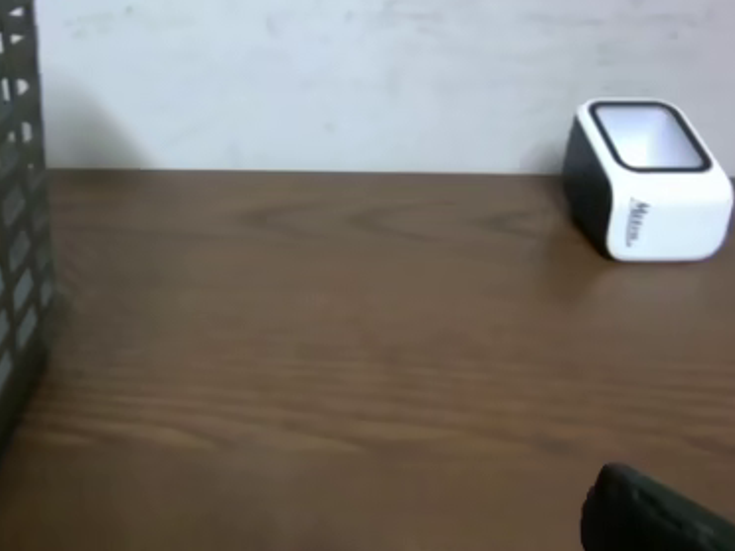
the point at [603, 486] vs the point at [388, 81], which is further away
Tell me briefly. It would be the point at [388, 81].
Where along the depth axis is the point at [10, 127], counting from the camera? I need it in mm. Tell me briefly. Close to 253 millimeters.
Which one is closer up, the point at [726, 147] or the point at [109, 498]? Tell me briefly. The point at [109, 498] is closer.
Is it the case that the point at [4, 382] lies farther from the camera than the point at [494, 281]? No.
Give an estimate of the distance between the point at [726, 147] and the point at [4, 382]. I need it in mm. Tell me briefly. That's roughly 652 millimeters.
what's the real distance the point at [494, 281] to the point at [10, 127]
I need it in mm. Tell me briefly. Around 330 millimeters.
